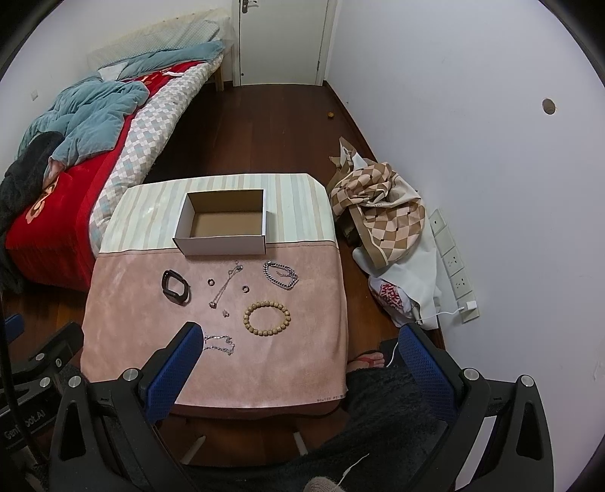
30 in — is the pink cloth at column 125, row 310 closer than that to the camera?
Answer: yes
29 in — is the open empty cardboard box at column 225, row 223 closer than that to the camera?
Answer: yes
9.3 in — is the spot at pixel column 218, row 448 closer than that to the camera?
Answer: no
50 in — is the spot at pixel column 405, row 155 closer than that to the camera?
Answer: yes
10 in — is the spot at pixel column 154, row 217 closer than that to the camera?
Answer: no
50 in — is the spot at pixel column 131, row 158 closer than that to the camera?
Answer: yes
